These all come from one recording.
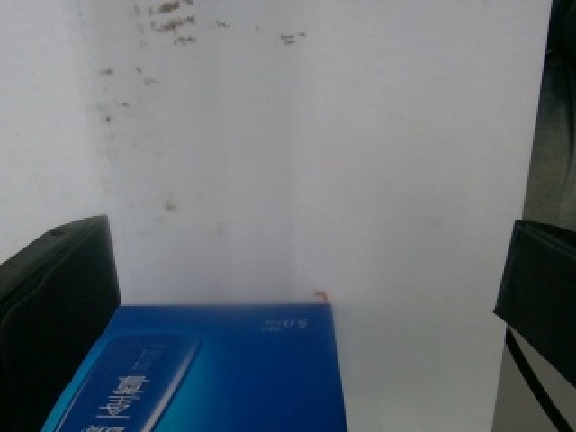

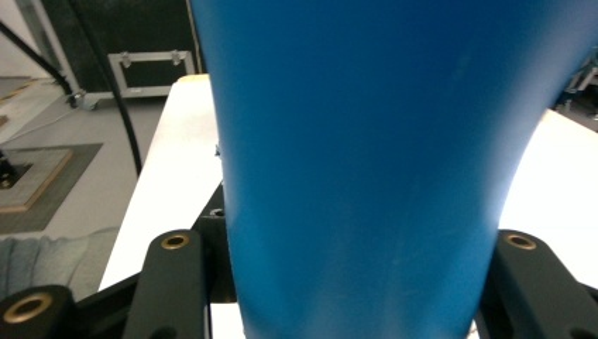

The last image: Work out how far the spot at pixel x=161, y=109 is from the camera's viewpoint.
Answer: 1.893 metres
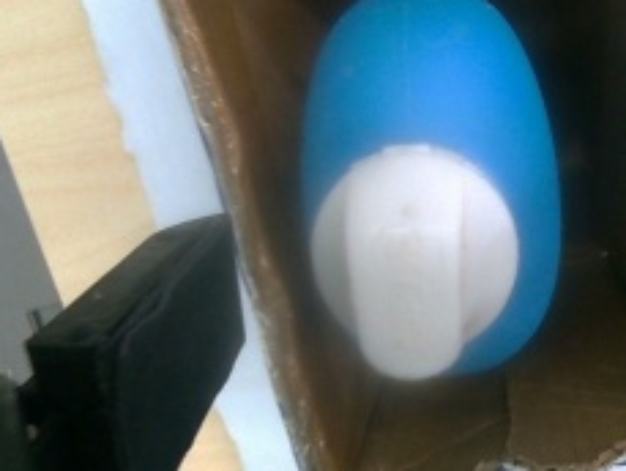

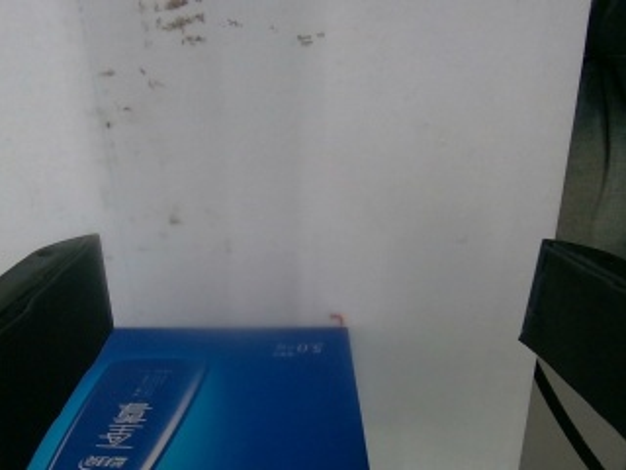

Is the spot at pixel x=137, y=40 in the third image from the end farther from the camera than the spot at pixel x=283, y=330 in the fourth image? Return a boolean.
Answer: true
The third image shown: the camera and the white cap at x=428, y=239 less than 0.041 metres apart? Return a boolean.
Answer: false
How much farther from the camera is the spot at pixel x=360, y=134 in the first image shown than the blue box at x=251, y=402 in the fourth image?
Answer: 0.038 metres
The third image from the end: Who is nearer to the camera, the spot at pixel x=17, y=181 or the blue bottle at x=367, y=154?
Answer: the blue bottle at x=367, y=154
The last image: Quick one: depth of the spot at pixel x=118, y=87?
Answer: 0.261 metres
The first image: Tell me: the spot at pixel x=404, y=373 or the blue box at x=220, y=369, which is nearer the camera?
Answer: the blue box at x=220, y=369
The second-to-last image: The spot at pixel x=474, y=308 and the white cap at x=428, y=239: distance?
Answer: 0.013 metres
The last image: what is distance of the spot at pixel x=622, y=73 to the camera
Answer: 0.406 metres
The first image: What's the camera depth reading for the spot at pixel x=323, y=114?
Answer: 0.270 metres
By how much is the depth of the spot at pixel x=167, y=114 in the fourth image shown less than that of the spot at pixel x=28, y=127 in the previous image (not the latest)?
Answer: 0.087 metres
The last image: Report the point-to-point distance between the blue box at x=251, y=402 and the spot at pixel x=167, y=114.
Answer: 0.184 metres
